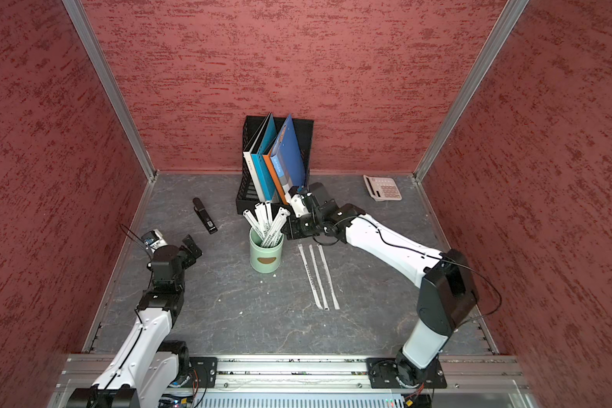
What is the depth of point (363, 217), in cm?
59.0
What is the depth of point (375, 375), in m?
0.747
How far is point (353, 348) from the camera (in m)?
0.801
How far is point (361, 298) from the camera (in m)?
0.891
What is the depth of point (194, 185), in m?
1.194
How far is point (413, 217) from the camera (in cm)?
109.4
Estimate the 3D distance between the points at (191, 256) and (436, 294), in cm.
58.4
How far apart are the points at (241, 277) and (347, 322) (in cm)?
35.8
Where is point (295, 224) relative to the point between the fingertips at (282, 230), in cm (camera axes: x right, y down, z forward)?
3.4, -2.5, -9.4
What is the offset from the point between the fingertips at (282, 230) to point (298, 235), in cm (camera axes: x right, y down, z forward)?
4.0, 0.3, -9.5
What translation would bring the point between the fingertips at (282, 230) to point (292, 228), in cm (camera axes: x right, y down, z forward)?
2.5, -1.6, -10.4
